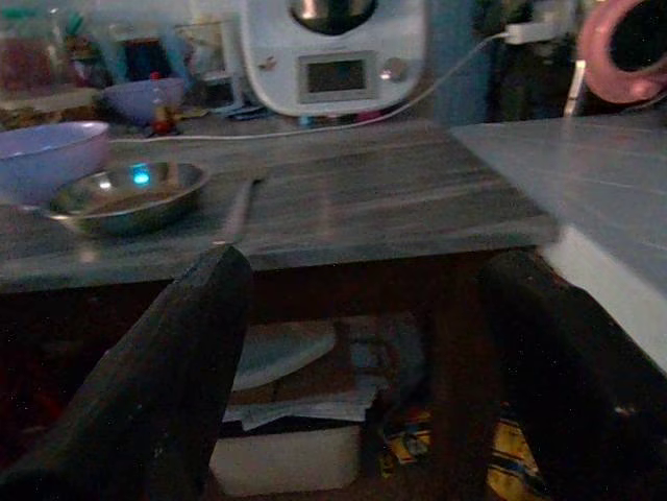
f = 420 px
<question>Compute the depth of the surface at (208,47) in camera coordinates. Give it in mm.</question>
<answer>The surface at (208,47) sits about 808 millimetres away.</answer>
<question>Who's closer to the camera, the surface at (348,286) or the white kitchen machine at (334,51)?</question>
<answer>The surface at (348,286) is closer to the camera.</answer>
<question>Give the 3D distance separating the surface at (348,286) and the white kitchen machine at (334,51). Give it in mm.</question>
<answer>My estimate is 466 millimetres.</answer>
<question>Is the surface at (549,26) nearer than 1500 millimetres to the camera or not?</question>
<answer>Yes.</answer>
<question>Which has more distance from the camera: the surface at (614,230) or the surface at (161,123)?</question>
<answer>The surface at (161,123) is further.</answer>
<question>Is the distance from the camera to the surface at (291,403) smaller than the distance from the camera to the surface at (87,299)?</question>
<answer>No.</answer>
